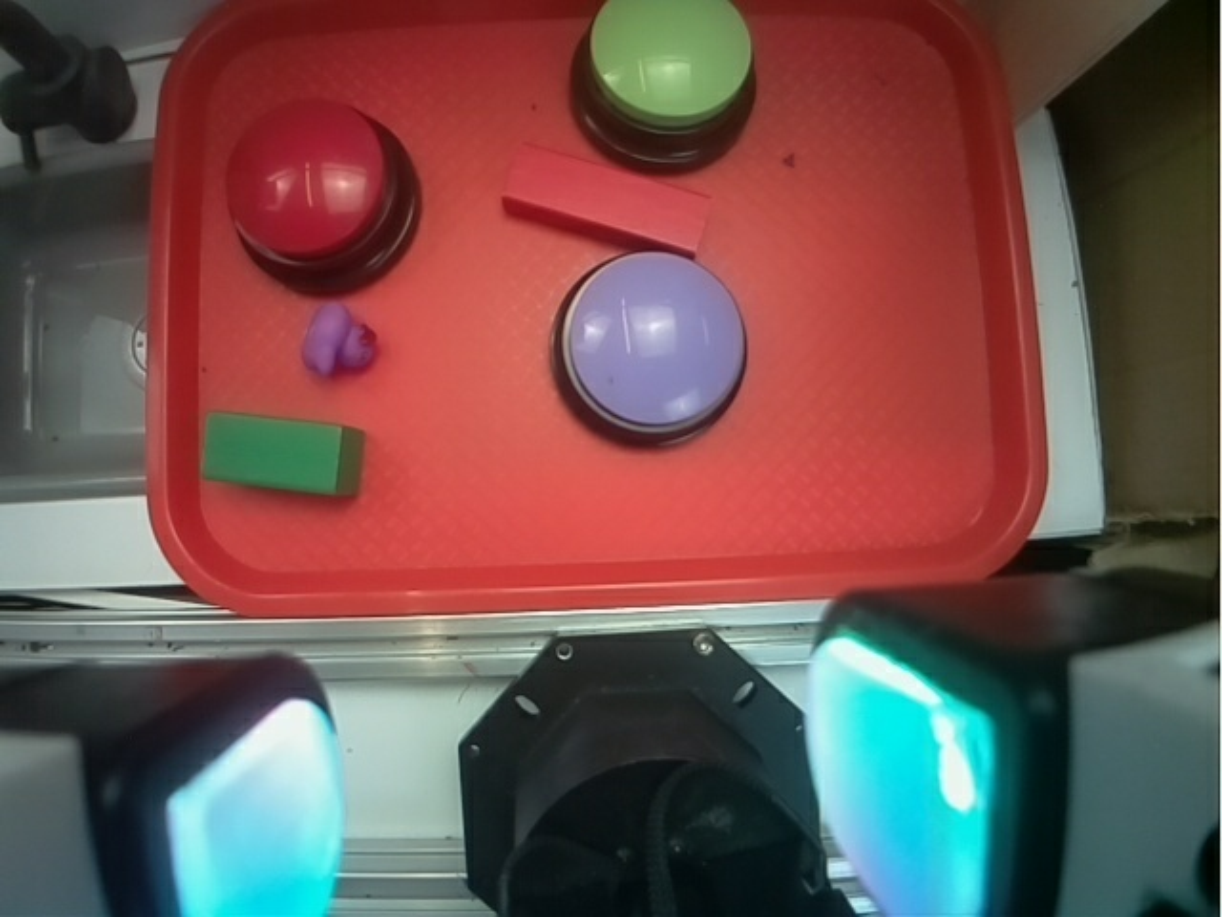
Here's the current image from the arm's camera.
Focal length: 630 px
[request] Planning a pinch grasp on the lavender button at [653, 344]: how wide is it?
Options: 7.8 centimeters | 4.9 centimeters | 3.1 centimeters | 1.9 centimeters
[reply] 7.8 centimeters
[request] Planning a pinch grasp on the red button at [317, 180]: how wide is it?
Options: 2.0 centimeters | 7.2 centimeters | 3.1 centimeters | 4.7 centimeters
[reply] 7.2 centimeters
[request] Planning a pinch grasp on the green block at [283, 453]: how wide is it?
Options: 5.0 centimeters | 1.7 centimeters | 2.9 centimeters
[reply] 2.9 centimeters
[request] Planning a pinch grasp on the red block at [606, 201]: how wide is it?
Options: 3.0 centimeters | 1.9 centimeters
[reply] 3.0 centimeters
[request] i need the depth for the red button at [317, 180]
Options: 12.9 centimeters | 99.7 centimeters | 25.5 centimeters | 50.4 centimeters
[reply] 25.5 centimeters
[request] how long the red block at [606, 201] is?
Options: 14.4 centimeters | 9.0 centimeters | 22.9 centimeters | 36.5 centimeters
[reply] 9.0 centimeters
